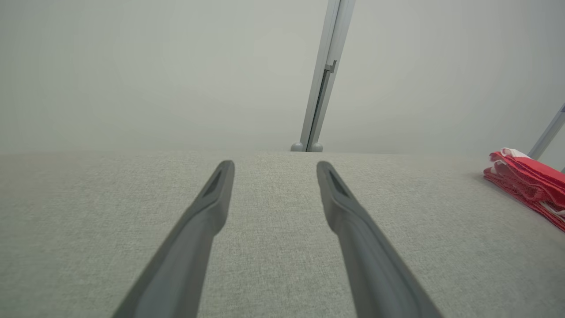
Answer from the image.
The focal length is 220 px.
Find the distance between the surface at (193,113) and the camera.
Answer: I'd estimate 618 millimetres.
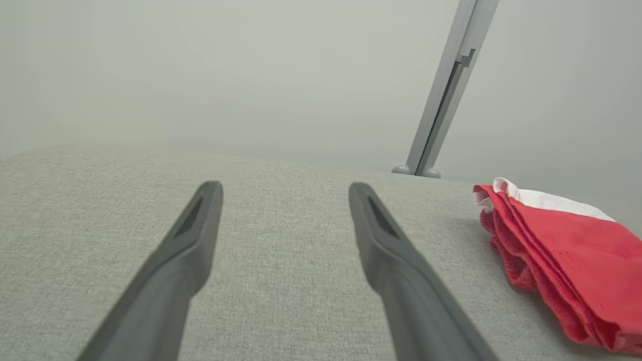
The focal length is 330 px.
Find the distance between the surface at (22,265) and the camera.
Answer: I'd estimate 225 millimetres.
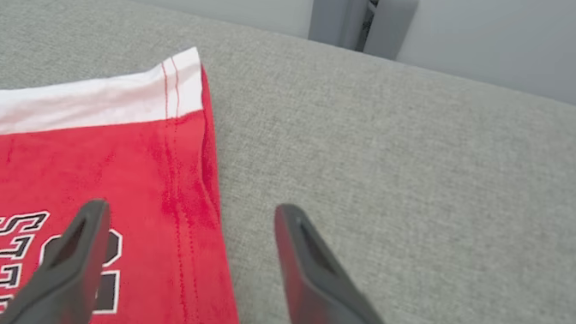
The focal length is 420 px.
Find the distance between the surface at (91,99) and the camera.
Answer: I'd estimate 185 millimetres.
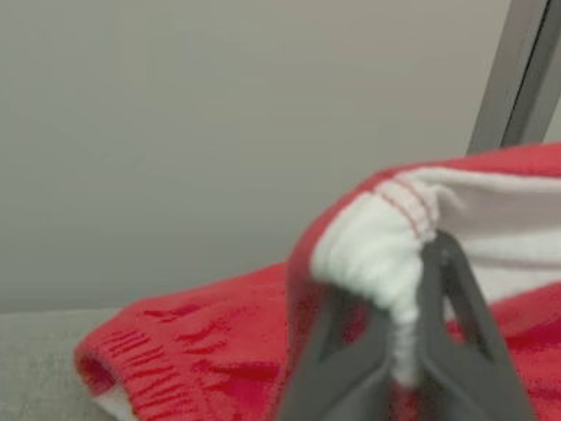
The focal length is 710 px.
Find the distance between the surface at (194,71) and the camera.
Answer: I'd estimate 488 millimetres.
